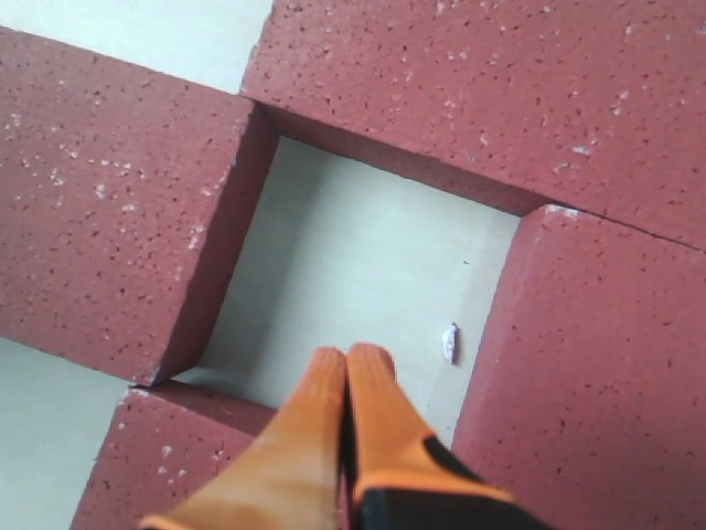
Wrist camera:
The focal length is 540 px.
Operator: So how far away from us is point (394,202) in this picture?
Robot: 25.6 cm.
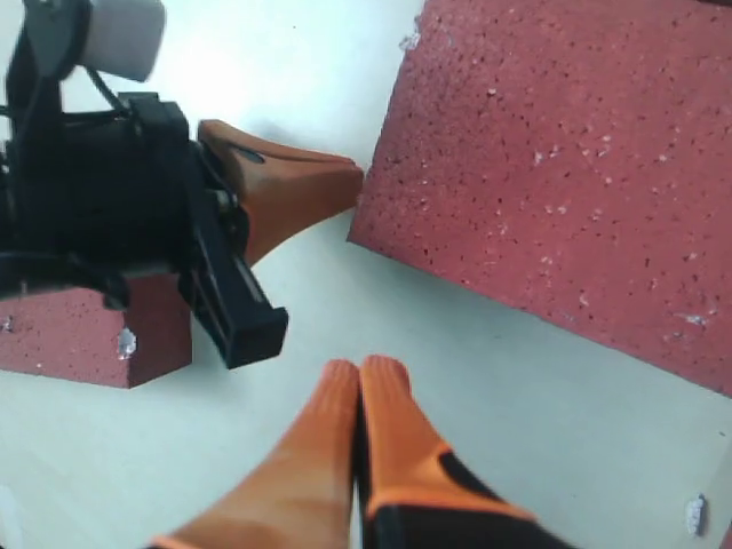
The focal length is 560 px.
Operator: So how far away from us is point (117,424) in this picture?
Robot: 38.6 cm.
